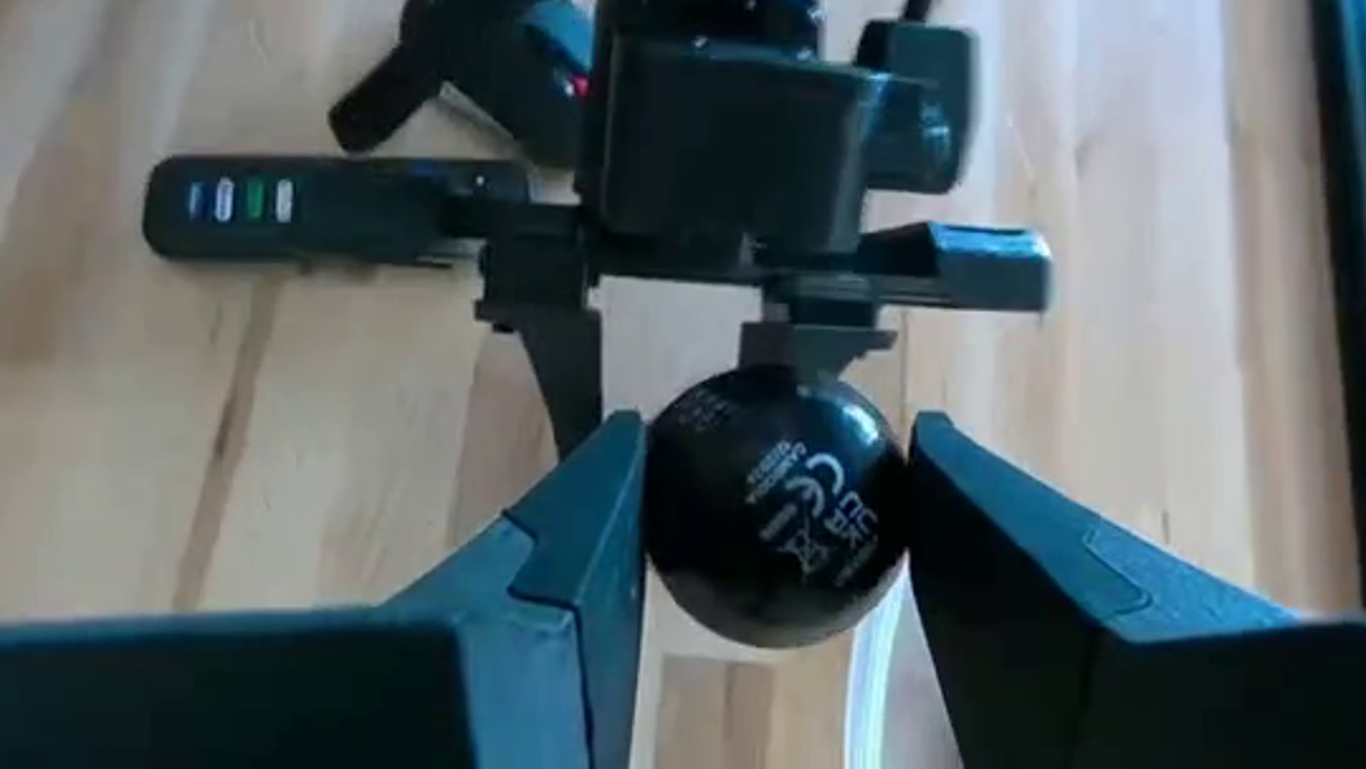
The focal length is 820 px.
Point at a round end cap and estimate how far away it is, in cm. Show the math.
Position in the image: (765, 502)
Endpoints: (776, 365), (776, 646)
Span in the image = 646 - 365 = 281 px
Actual span ≈ 3.3 cm
Distance = focal length × actual span / span in the image = 820 × 3.3 / 281 = 9.6 cm
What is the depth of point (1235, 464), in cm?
37.5
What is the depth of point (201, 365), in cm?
30.7
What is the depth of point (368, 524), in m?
0.302
